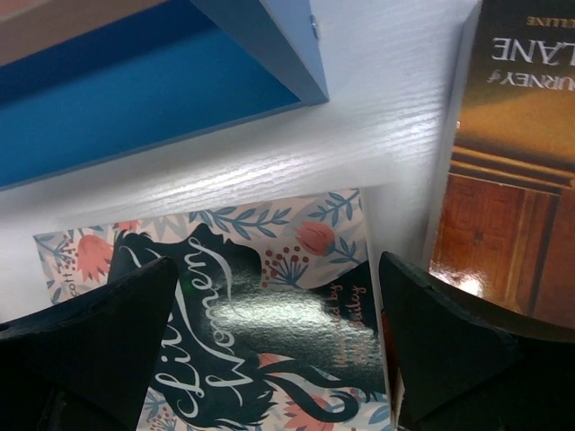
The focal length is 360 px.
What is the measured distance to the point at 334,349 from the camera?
171 millimetres

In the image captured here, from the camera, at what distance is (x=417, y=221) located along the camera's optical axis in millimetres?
184

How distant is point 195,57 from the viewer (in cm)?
19.0

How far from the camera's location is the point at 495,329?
69mm

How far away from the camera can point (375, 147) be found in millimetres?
184

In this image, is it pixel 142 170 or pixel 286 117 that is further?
pixel 142 170

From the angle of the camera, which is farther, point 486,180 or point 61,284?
point 61,284

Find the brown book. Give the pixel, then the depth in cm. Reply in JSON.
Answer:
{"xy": [512, 180], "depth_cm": 15.0}

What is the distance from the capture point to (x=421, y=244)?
0.610 feet

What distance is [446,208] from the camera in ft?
0.509

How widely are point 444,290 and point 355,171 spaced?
3.93 inches

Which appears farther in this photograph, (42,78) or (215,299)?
(42,78)

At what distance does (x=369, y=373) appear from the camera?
0.167m

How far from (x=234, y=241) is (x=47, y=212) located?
14.9cm

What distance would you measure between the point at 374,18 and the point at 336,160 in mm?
72

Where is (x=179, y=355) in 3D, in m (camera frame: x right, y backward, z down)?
(-0.062, -0.199, 0.077)

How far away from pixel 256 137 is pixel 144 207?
3.32 inches

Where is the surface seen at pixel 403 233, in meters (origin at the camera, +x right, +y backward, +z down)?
(0.061, -0.187, 0.008)
